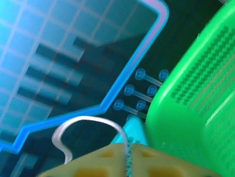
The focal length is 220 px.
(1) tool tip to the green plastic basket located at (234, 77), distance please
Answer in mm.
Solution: 294
